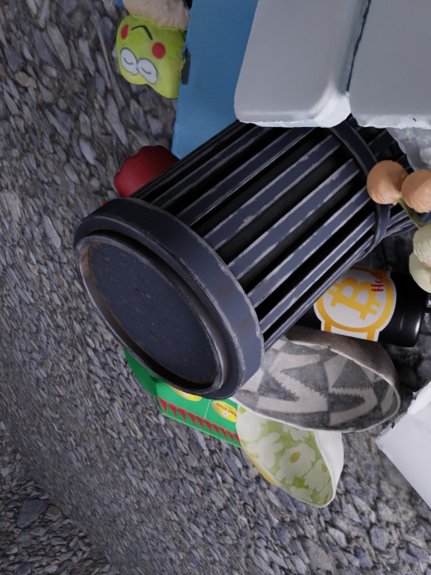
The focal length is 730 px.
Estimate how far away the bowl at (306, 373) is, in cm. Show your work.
Edges: (249, 378), (399, 411)
True size ≈ 14.8 cm
Size in pixels = √((399 - 249)² + (411 - 378)²) = 154 px
Distance from the camera = focal length · true size / size in pixels = 730 · 14.8 / 154 = 70.2 cm
